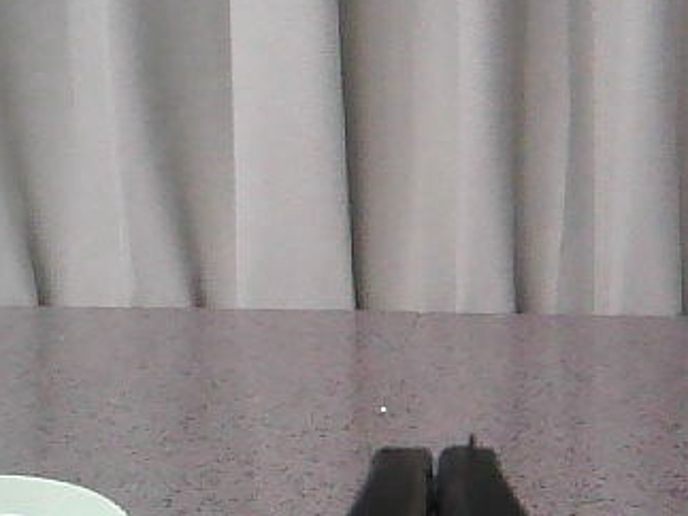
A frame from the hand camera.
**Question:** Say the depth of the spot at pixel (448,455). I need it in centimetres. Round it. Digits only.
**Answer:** 11

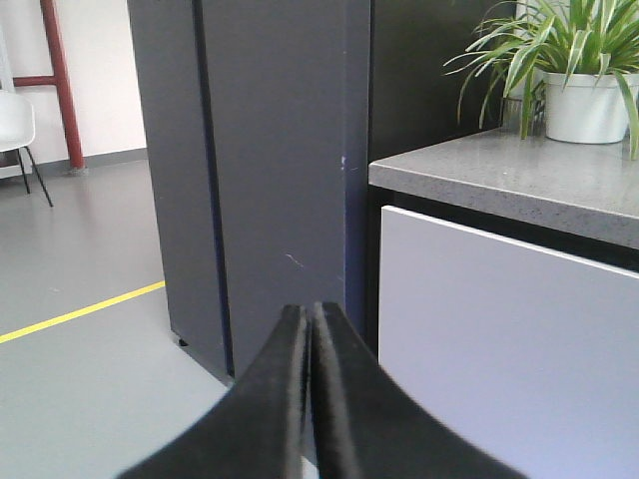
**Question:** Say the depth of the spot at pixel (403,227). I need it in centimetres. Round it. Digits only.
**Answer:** 83

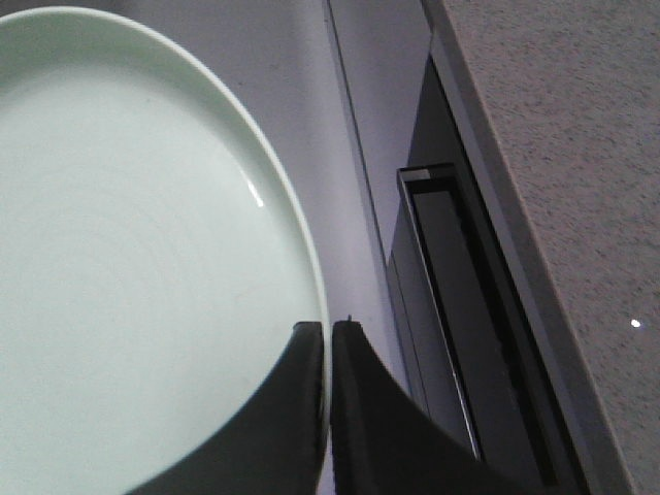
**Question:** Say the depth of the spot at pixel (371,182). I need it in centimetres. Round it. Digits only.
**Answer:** 122

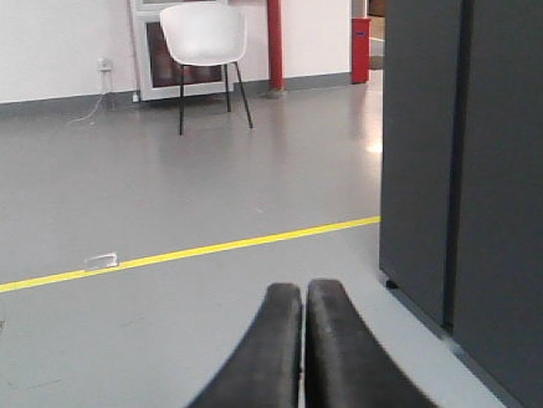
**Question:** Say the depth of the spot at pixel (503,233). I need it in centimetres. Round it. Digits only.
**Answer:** 133

